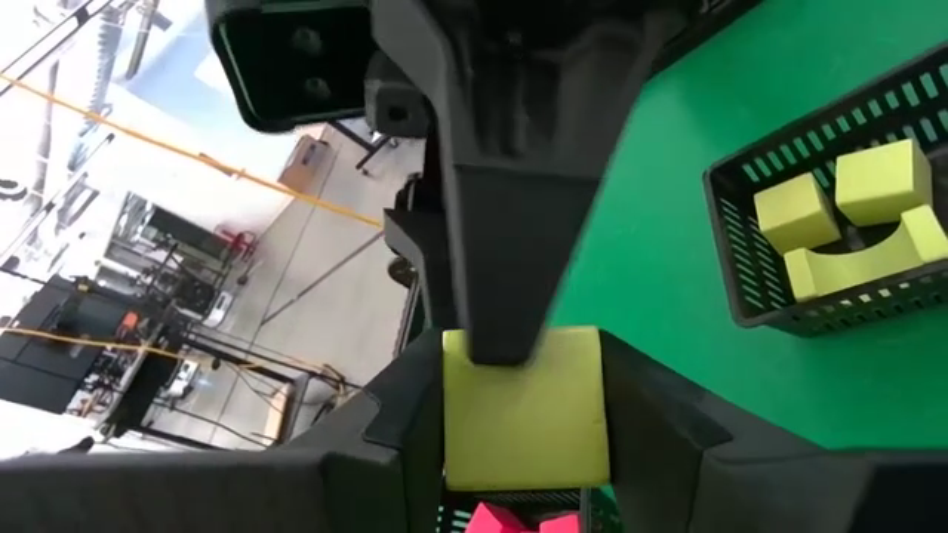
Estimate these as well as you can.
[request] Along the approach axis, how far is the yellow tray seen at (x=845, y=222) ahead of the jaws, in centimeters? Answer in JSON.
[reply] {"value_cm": 15.8}
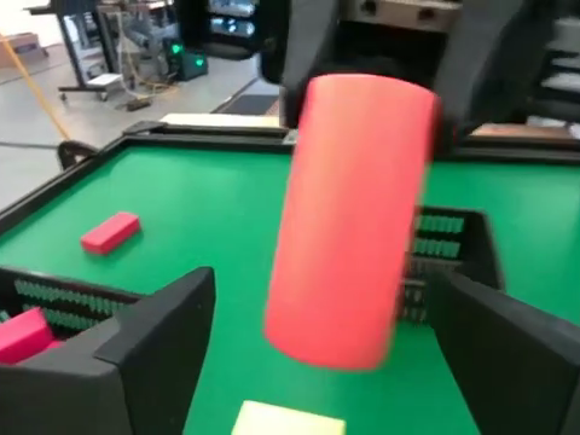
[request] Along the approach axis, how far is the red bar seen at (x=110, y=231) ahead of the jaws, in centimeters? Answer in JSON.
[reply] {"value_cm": 31.1}
